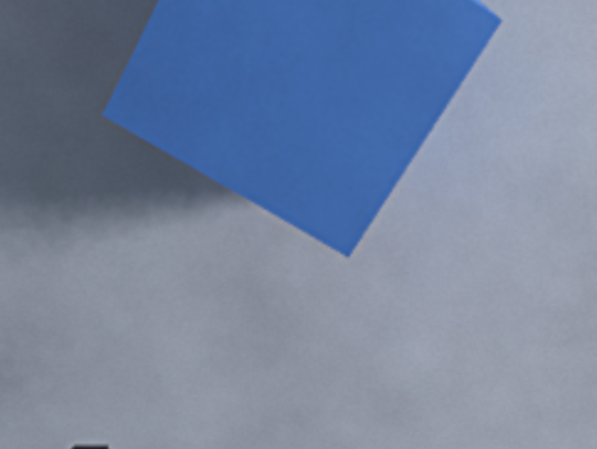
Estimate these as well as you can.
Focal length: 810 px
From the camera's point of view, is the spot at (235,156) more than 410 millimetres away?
No.

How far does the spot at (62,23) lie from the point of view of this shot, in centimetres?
23.1 centimetres.

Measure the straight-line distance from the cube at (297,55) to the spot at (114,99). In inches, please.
1.6 inches.

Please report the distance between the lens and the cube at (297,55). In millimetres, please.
165 millimetres.

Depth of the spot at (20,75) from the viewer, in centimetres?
23.8 centimetres.

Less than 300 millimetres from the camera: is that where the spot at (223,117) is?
Yes.

